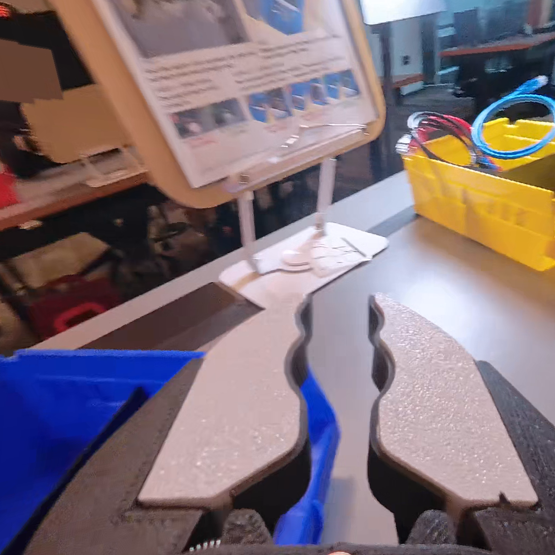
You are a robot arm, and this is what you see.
> Depth comparison between the spot at 165,37 and the spot at 127,550: which is farther?
the spot at 165,37
> Depth comparison between the spot at 192,117 and the spot at 430,424: which is farther?
the spot at 192,117
> Depth comparison between the spot at 115,118 and the spot at 303,7: which is farther?
the spot at 115,118
> what is distance of the spot at 39,267 to the camera
314.8 centimetres
